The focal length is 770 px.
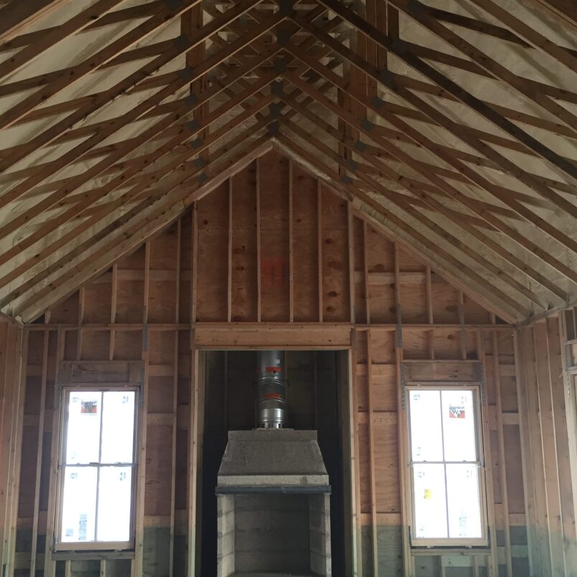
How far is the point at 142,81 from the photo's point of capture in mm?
6505

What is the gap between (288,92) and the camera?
388 inches

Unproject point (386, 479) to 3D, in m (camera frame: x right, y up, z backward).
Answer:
(1.23, -2.40, -9.72)

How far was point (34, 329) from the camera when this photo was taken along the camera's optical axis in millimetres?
9833

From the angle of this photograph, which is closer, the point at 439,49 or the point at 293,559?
the point at 439,49

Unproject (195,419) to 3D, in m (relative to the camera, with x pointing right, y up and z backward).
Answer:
(-1.17, -1.64, -9.64)

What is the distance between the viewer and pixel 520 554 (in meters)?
9.64

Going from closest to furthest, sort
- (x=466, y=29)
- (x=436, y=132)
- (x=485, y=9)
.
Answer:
(x=485, y=9) < (x=466, y=29) < (x=436, y=132)

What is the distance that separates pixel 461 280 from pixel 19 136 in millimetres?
5868

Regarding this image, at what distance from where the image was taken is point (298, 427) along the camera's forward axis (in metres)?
11.6

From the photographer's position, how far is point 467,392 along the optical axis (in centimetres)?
1005

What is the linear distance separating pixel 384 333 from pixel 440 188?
8.72 ft

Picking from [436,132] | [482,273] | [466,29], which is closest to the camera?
[466,29]

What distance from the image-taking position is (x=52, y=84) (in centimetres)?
548

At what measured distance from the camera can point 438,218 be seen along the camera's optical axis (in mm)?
9684

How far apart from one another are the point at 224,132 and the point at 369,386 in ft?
12.6

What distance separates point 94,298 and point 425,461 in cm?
474

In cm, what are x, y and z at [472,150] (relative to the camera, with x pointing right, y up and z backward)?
(199, 149, -827)

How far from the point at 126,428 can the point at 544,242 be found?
18.1ft

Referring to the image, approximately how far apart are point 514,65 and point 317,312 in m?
4.54

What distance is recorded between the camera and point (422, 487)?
9.76m

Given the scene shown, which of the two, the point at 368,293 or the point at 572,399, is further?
the point at 368,293
